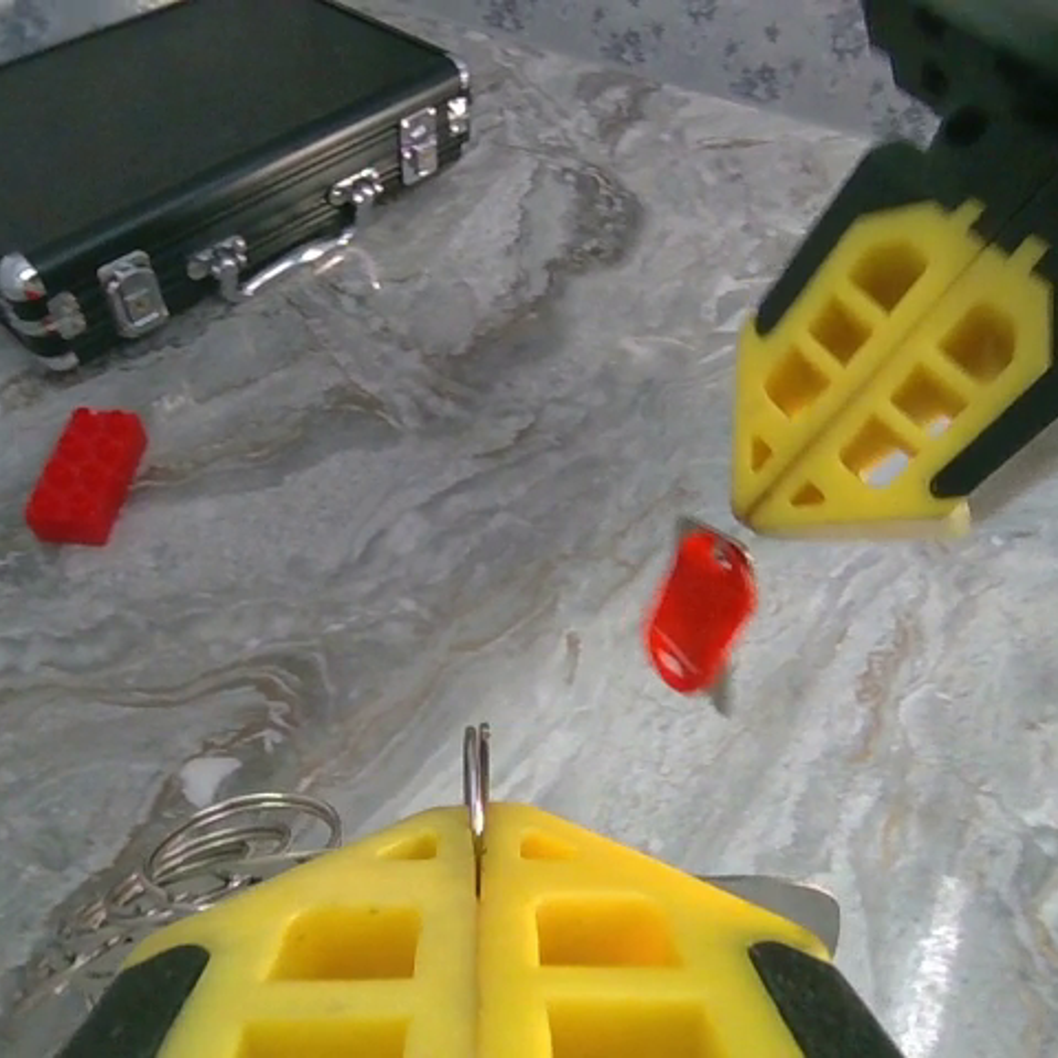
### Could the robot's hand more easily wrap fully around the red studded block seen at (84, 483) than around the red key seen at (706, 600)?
no

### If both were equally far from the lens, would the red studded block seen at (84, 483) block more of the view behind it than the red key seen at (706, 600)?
yes

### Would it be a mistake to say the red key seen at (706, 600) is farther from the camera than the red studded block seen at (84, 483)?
yes

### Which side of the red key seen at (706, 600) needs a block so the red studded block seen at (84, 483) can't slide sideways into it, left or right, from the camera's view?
left

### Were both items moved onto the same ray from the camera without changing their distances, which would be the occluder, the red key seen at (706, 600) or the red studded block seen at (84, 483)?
the red key

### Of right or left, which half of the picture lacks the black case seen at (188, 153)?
right

